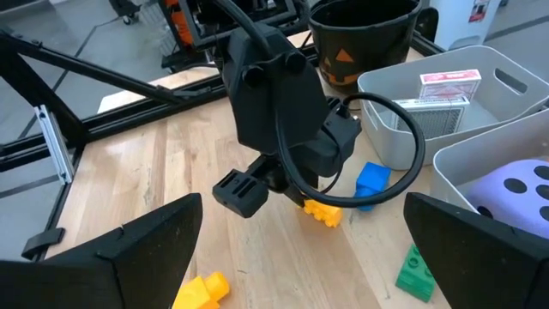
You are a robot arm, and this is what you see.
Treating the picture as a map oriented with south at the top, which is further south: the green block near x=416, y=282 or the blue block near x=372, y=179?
The blue block

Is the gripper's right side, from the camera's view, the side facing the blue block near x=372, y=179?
Yes

